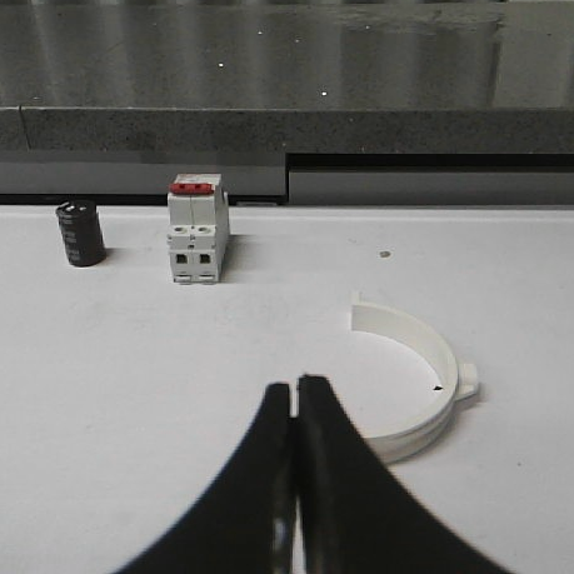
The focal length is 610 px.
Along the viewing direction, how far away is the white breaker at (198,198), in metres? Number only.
0.452
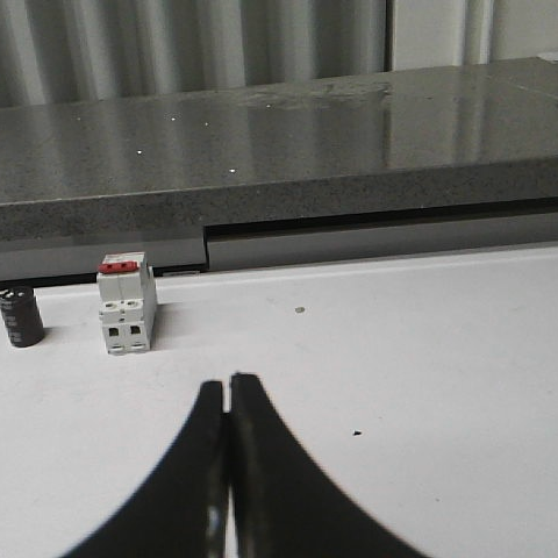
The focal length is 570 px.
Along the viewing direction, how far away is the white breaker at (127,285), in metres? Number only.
0.465
